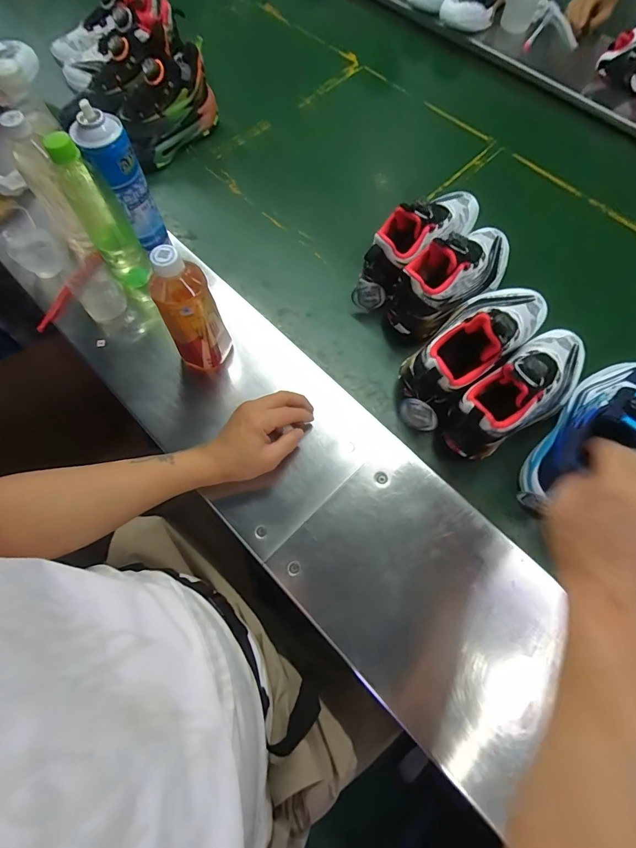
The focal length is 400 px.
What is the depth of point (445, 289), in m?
0.567
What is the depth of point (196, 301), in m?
0.491
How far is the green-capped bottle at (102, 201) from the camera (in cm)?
55.6
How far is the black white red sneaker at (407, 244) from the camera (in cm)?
63.3
